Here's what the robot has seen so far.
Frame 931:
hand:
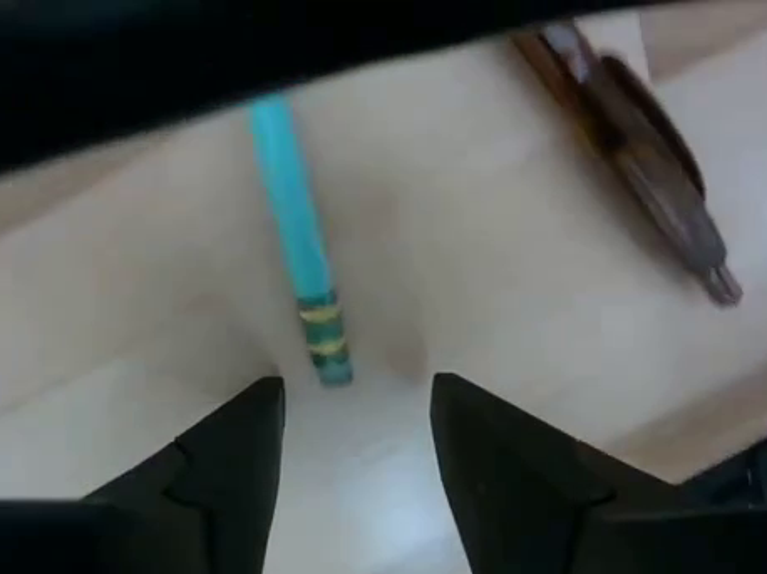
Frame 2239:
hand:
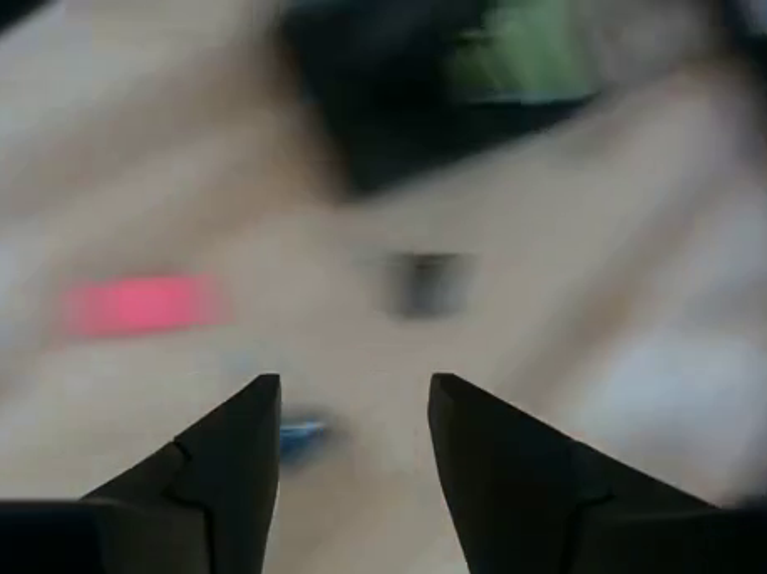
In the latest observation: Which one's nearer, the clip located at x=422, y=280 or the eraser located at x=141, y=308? eraser
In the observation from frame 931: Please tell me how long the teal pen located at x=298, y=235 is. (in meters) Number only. 0.055
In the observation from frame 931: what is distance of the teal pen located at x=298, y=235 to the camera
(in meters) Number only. 0.096
